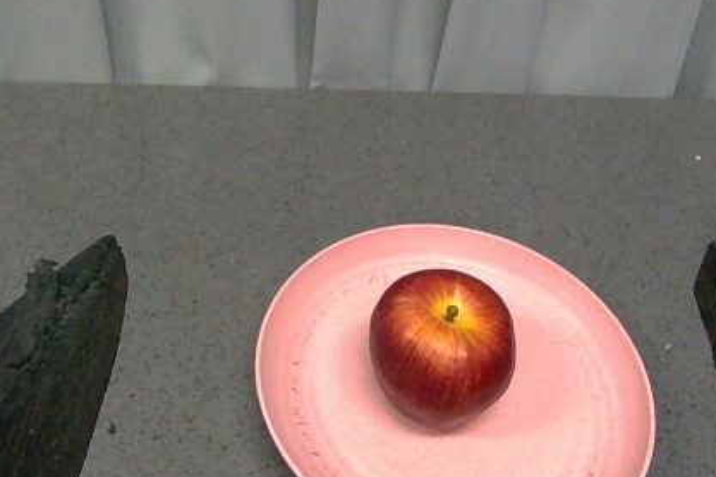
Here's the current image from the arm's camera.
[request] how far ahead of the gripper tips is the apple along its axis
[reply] around 18.2 centimeters
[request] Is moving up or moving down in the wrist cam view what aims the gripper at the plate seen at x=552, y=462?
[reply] down
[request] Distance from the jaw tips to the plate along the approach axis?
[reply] around 15.0 centimeters
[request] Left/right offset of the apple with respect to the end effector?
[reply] right: 4.2 centimeters
